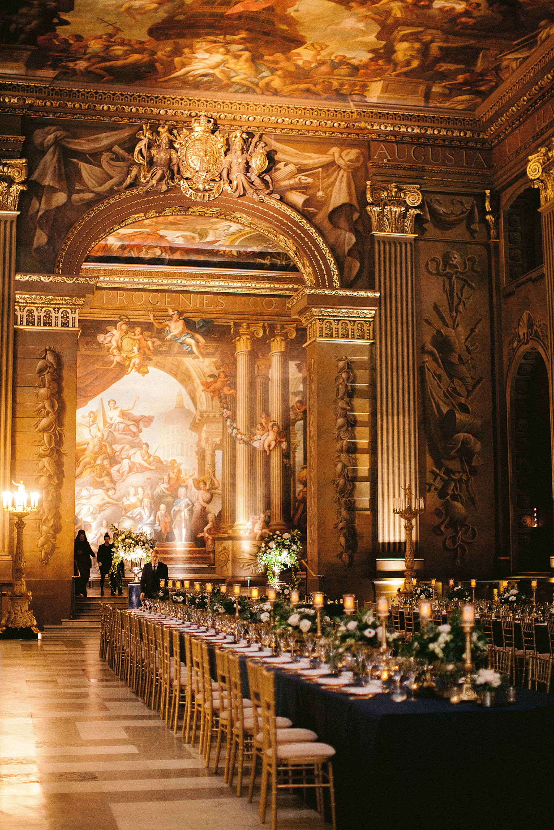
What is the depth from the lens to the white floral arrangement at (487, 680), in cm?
593.4
